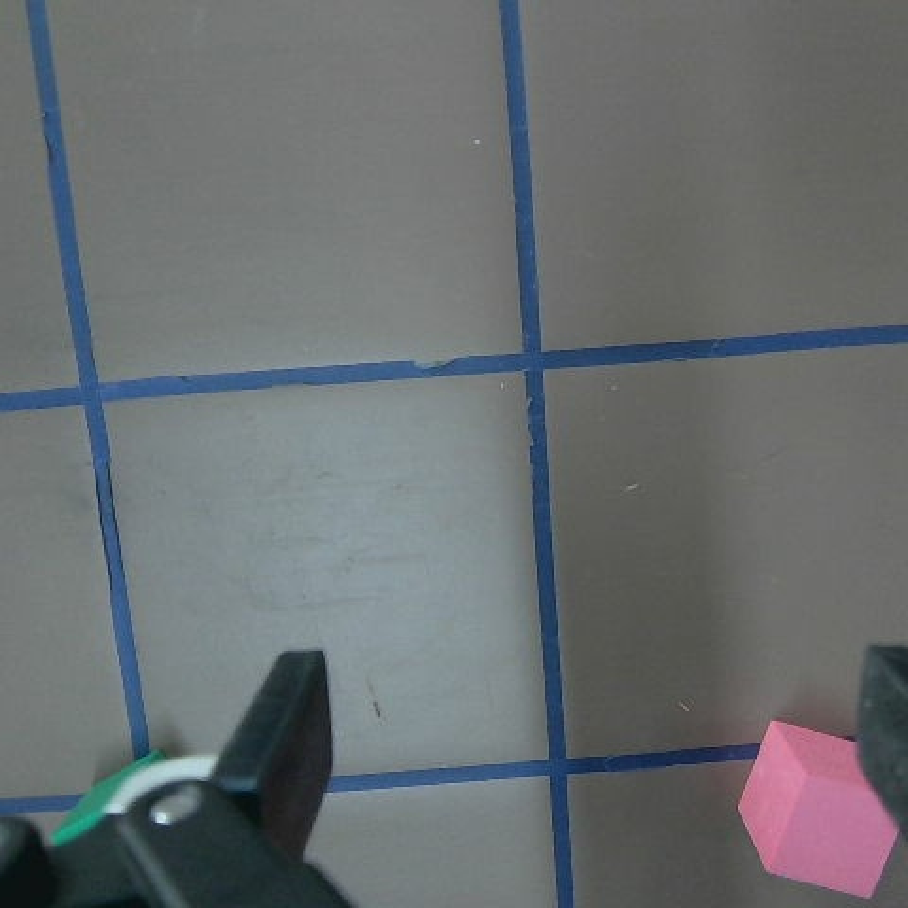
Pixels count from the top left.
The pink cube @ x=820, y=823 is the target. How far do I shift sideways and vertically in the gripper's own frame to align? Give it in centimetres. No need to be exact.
13 centimetres right, 21 centimetres down

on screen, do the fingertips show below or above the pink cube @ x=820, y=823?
above

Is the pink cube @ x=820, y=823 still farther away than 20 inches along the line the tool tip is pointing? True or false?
false

